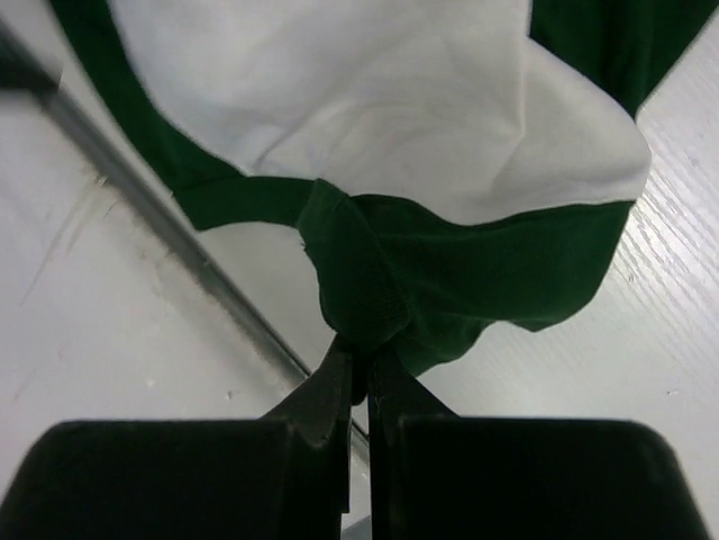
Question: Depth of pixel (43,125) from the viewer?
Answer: 0.281 m

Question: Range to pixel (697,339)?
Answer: 0.208 m

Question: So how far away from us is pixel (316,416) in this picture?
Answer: 0.079 m

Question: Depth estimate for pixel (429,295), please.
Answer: 0.176 m

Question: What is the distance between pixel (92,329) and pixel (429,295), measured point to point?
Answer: 0.271 m

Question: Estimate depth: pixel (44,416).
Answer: 0.372 m

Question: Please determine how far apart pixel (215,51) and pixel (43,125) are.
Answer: 0.165 m

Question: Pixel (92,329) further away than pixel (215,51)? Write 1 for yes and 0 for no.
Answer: 1

